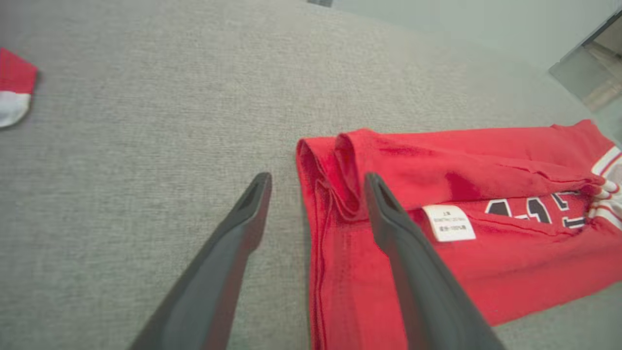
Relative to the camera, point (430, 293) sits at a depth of 0.06 m.
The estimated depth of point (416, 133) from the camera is 0.19 m.
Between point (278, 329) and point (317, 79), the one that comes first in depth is point (278, 329).
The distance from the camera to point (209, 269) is 0.06 m.
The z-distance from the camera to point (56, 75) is 0.14 m.
